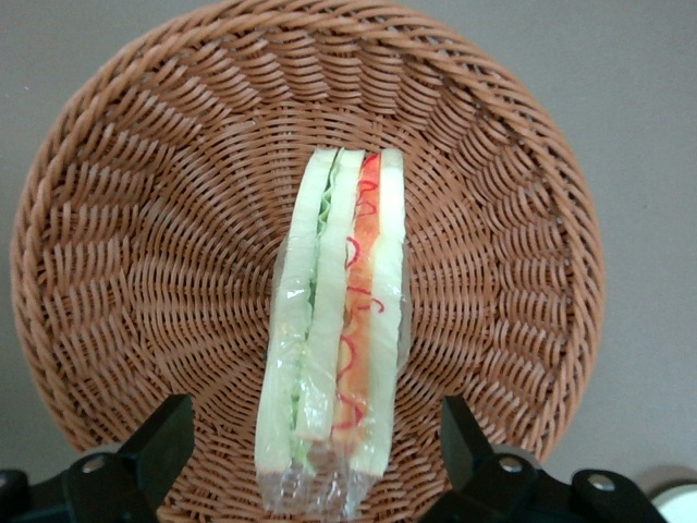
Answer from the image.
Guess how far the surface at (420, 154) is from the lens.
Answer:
approximately 0.233 meters
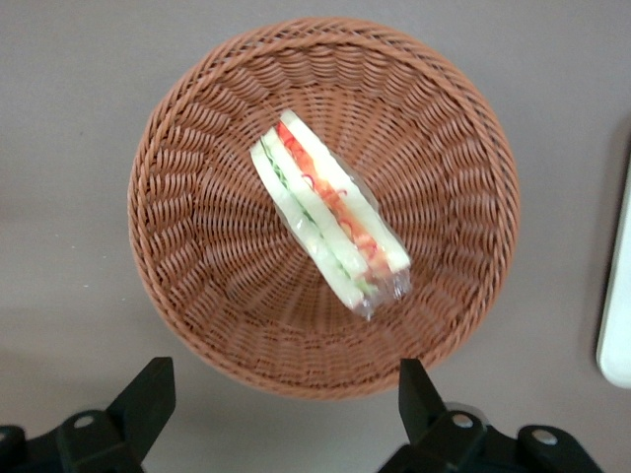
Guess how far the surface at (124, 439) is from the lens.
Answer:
approximately 0.111 meters
